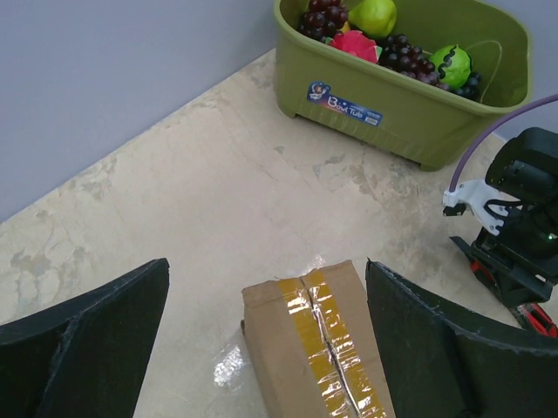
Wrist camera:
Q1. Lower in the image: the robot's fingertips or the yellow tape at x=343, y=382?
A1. the yellow tape at x=343, y=382

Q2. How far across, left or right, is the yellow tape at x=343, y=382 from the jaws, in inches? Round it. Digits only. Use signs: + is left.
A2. -2

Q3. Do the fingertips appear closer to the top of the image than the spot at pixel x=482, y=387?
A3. yes

